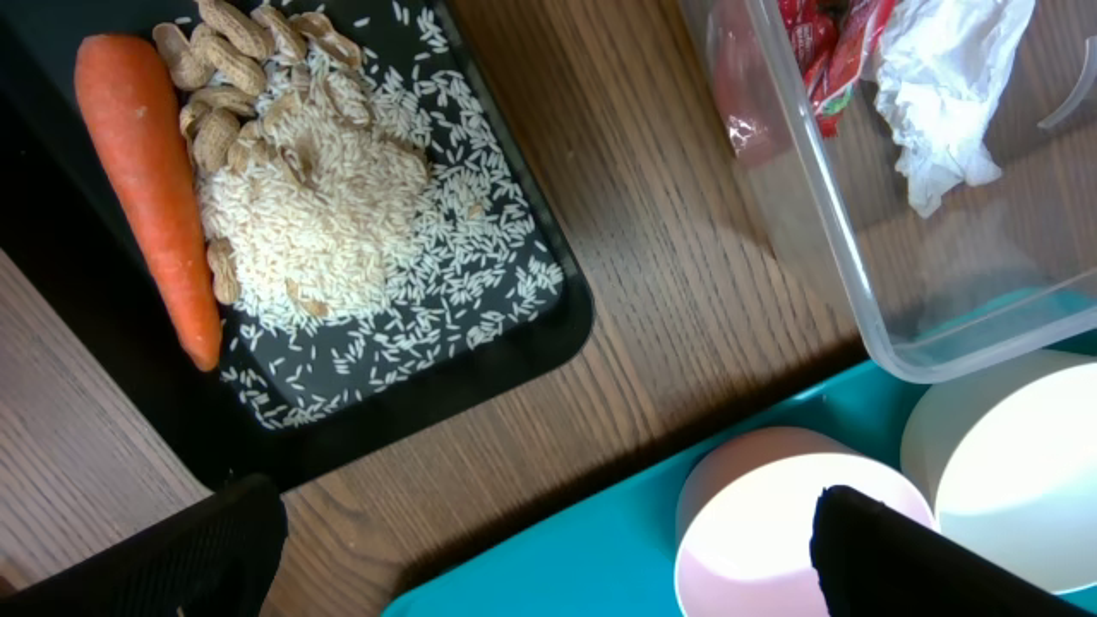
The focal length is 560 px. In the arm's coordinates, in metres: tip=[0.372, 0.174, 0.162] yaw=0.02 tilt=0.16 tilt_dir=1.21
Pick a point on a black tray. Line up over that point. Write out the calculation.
Black tray: at (65, 239)
Spot straight below the gripper: (527, 274)
Offset right in the picture ≈ -0.188 m
Offset up in the picture ≈ 0.020 m
Picture right, in the arm's axes = (cos(yaw), sin(yaw)) = (cos(0.02), sin(0.02)) = (1.000, 0.020)
Picture up, in the arm's axes = (-sin(yaw), cos(yaw)) = (-0.020, 1.000)
Move = offset right · picture right + offset up · picture up = -0.188 · (1.000, 0.020) + 0.020 · (-0.020, 1.000) = (-0.188, 0.016) m
New position = tip + move = (0.372, 0.174) + (-0.188, 0.016) = (0.184, 0.190) m
Length of the move = √((-0.188)² + 0.016²) = 0.189 m
Lined up to begin with (within 0.02 m)? 0.189 ≥ 0.02, so no
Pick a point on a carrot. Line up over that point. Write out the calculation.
Carrot: at (124, 83)
Spot straight below the gripper: (527, 274)
Offset right in the picture ≈ -0.143 m
Offset up in the picture ≈ 0.078 m
Picture right, in the arm's axes = (cos(yaw), sin(yaw)) = (cos(0.02), sin(0.02)) = (1.000, 0.020)
Picture up, in the arm's axes = (-sin(yaw), cos(yaw)) = (-0.020, 1.000)
Move = offset right · picture right + offset up · picture up = -0.143 · (1.000, 0.020) + 0.078 · (-0.020, 1.000) = (-0.145, 0.075) m
New position = tip + move = (0.372, 0.174) + (-0.145, 0.075) = (0.227, 0.249) m
Length of the move = √((-0.145)² + 0.075²) = 0.163 m
Lined up to begin with (within 0.02 m)? 0.163 ≥ 0.02, so no
